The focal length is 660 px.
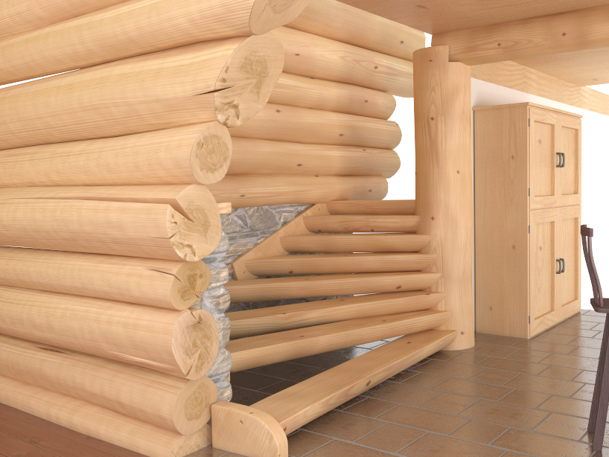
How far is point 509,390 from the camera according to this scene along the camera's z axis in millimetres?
5090

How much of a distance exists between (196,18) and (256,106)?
613 mm

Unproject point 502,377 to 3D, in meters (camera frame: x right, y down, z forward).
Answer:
(1.62, 1.23, 5.43)

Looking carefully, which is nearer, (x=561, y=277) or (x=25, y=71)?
(x=25, y=71)

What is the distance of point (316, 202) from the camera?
697 cm

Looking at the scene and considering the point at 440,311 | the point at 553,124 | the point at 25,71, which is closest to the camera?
the point at 25,71

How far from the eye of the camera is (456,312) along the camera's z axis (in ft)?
20.9

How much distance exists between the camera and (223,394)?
13.9 ft

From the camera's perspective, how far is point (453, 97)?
6291 mm

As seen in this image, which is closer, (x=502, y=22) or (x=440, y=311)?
(x=502, y=22)

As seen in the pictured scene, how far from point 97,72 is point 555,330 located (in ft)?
17.6

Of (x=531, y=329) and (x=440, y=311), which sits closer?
(x=440, y=311)

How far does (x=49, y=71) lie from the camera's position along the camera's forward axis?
474 cm

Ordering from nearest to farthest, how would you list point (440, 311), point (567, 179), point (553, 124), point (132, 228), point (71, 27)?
point (132, 228), point (71, 27), point (440, 311), point (553, 124), point (567, 179)

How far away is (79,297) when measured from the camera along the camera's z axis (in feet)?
14.9

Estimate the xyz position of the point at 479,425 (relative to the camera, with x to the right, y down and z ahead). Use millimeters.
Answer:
(1152, 1299, 4362)

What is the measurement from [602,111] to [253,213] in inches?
292

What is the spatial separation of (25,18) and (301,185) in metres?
2.99

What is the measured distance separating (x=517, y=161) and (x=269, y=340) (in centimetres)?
339

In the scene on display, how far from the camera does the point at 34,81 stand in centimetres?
487

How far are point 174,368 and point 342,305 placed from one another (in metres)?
2.18

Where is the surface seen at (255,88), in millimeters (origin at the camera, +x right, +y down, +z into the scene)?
(-284, -817, 3840)

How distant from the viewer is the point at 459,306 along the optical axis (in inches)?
252
